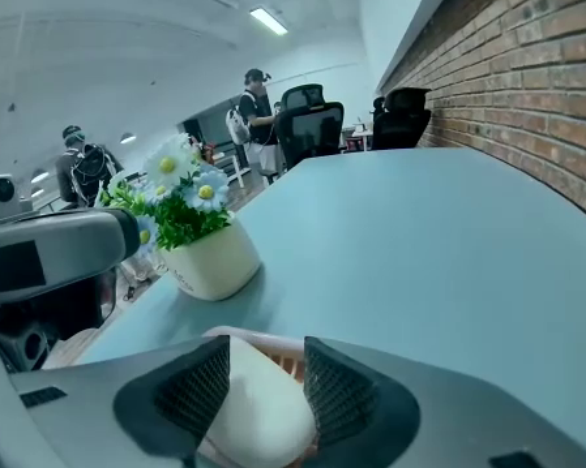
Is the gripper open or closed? The gripper is partly open, with a white object between its fingers.
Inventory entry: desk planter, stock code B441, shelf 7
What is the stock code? B441
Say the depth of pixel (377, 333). 14.9 cm
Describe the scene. A gripper is over a pale blue table, with a white object between its dark, ridged fingers. A white pot of artificial-looking daisies stands on the table to the left. Behind it are people wearing backpacks and caps, some black office chairs and a brick wall.
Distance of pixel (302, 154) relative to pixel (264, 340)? 130.5 cm
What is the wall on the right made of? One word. Brick
